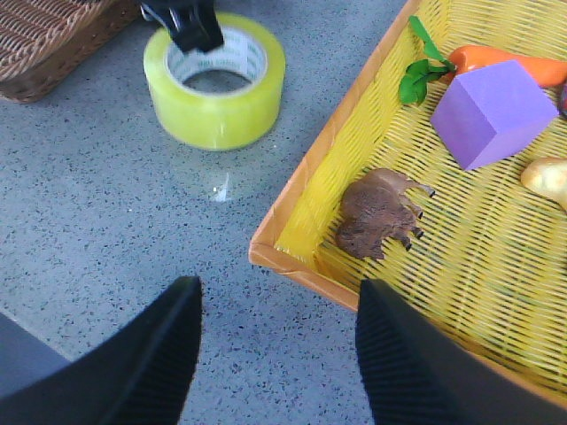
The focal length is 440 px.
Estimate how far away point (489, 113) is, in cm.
33.5
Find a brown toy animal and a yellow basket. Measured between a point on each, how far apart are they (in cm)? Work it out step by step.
Brown toy animal: at (376, 210), depth: about 31.3 cm
Yellow basket: at (485, 274), depth: about 32.5 cm
Offset across the image: about 9.5 cm
Depth offset = 32.5 - 31.3 = 1.2 cm
Distance = sqrt(offset across the image^2 + depth offset^2) = sqrt(9.5^2 + 1.2^2) = 9.6 cm
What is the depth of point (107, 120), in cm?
38.3
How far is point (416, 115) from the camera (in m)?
0.404
